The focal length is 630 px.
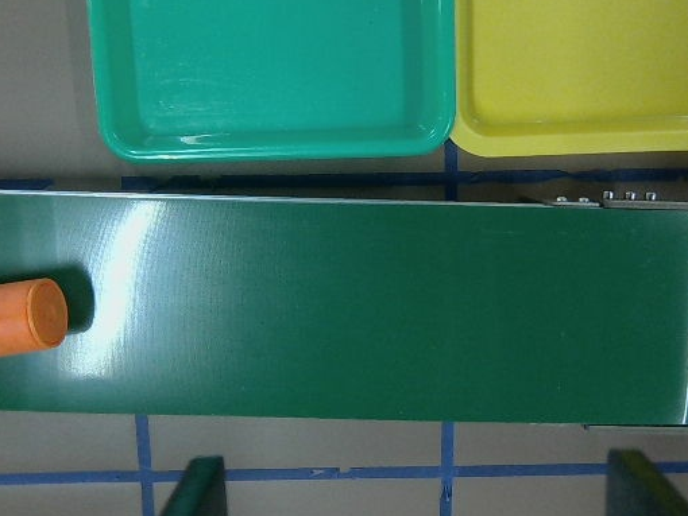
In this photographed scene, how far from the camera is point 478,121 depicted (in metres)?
0.45

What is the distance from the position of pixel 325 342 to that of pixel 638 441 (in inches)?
11.05

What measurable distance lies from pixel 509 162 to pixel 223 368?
255mm

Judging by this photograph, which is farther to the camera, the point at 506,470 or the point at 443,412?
the point at 506,470

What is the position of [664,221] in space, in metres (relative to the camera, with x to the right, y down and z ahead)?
(0.208, -0.024, 0.401)

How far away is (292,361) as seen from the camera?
16.78 inches

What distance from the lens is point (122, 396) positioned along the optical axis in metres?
0.43

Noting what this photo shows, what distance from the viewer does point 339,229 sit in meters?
0.41

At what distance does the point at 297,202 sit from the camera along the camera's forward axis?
0.41 m

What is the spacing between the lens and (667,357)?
16.42 inches

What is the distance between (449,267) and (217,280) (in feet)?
0.50

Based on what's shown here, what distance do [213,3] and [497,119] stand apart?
0.22 metres

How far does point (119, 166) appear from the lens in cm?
47.5

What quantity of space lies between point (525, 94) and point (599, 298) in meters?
0.16

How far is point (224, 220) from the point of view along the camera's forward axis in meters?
0.41

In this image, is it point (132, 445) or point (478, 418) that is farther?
point (132, 445)

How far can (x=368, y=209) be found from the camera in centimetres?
40.5

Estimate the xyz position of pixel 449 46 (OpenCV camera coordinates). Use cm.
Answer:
(7.2, -14.5, 42.4)

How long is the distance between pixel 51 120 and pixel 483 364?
0.36m

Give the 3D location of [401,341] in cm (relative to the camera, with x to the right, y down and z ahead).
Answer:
(3.9, 5.6, 42.2)

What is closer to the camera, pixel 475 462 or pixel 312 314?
pixel 312 314
